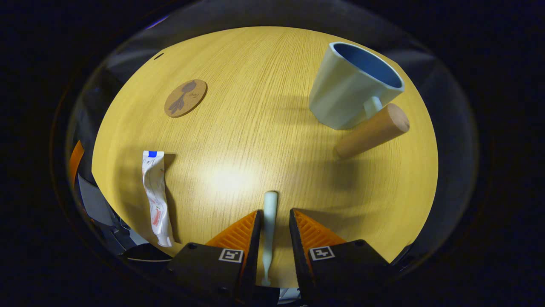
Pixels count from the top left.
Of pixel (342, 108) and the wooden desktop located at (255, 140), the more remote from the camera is the wooden desktop located at (255, 140).
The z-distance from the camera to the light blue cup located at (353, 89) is 0.083 meters.
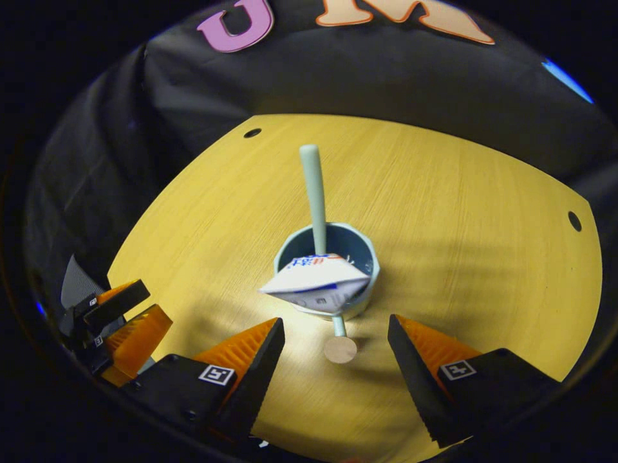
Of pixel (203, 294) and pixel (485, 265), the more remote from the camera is pixel (203, 294).
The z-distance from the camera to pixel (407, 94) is 0.331 meters.
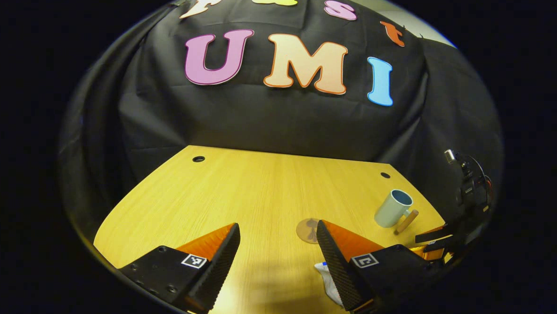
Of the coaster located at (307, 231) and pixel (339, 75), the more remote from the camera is pixel (339, 75).
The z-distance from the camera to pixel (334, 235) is 0.105 meters.
